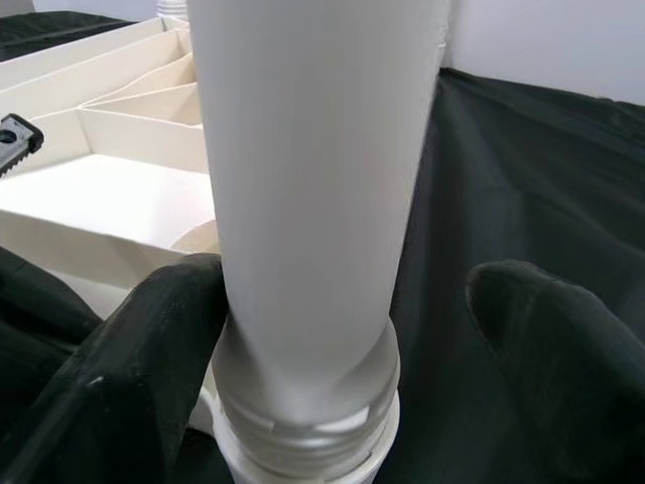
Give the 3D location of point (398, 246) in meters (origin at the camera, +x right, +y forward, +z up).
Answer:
(0.015, 0.076, -0.002)

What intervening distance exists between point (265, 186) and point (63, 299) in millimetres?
103

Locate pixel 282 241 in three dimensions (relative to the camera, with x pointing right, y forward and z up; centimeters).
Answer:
(-0.6, 6.3, -0.1)

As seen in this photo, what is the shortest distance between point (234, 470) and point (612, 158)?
441 millimetres

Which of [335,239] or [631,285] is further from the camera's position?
[631,285]

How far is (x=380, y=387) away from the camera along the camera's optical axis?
0.088m

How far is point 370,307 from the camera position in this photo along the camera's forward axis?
7.6cm

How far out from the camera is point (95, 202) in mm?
259

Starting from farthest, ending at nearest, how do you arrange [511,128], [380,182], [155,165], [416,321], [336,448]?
[511,128] > [155,165] > [416,321] > [336,448] > [380,182]

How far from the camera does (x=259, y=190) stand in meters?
0.062

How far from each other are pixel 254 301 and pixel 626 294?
0.253 meters

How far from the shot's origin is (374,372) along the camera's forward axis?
3.44 inches

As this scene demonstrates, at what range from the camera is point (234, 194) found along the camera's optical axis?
6.5 centimetres

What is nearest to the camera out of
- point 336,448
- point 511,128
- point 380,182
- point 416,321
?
point 380,182

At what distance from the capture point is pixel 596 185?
343 millimetres

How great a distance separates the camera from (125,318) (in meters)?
0.064

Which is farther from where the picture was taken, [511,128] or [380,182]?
[511,128]

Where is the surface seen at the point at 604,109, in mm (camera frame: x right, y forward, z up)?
(333, 471, 150)

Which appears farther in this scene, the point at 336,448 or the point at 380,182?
the point at 336,448

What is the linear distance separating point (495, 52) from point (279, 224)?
1.830ft

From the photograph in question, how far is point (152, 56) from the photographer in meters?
0.432

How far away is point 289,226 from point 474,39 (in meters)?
0.555

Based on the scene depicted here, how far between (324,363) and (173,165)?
0.852 ft
